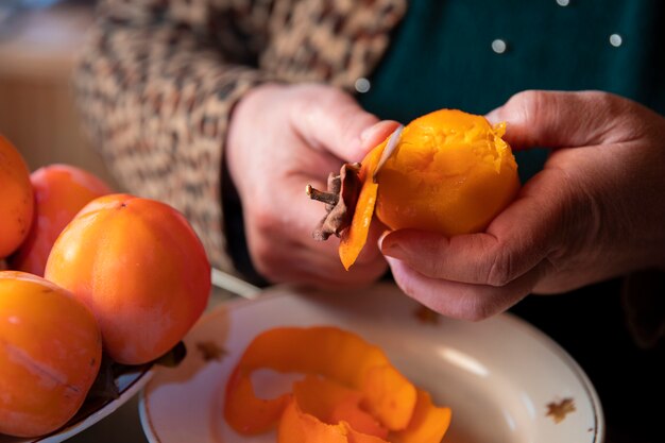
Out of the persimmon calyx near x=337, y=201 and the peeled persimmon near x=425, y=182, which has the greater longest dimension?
That would be the peeled persimmon.
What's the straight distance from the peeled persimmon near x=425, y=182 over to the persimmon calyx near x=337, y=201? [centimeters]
About 3.9 cm apart.
